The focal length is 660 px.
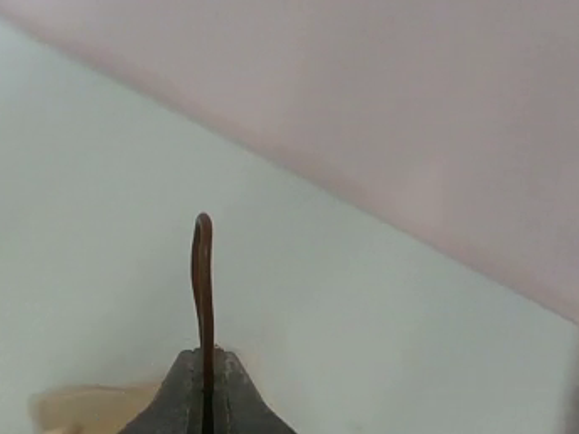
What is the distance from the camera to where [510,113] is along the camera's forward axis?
1.999ft

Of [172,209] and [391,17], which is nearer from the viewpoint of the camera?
[391,17]

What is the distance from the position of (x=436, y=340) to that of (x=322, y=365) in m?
0.125

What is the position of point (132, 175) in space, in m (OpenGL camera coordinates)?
(-0.163, 0.042, -0.675)

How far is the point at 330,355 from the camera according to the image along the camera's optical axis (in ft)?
1.976

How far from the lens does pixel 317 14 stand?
0.624 m

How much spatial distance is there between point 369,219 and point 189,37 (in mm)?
268

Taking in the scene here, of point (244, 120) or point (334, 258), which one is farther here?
point (244, 120)

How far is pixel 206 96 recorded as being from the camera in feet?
2.416

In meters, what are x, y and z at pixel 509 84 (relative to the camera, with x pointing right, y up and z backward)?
(0.183, 0.110, -0.594)

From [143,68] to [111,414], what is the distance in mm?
405

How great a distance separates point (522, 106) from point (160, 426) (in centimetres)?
56.6

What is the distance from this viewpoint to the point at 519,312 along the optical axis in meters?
0.698

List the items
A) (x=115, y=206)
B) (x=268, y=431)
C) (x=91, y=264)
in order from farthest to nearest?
(x=115, y=206) → (x=91, y=264) → (x=268, y=431)

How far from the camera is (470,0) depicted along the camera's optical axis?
1.853 feet

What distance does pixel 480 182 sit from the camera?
664 mm

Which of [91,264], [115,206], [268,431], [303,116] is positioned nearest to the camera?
[268,431]

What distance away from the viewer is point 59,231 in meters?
0.608

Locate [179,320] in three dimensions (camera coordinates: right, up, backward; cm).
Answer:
(-9.9, -9.3, -58.1)

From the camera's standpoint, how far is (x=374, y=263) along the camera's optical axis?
686 millimetres

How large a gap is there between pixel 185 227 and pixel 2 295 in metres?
0.187

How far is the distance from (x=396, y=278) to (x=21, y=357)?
1.221 ft

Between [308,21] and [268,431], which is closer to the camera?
[268,431]
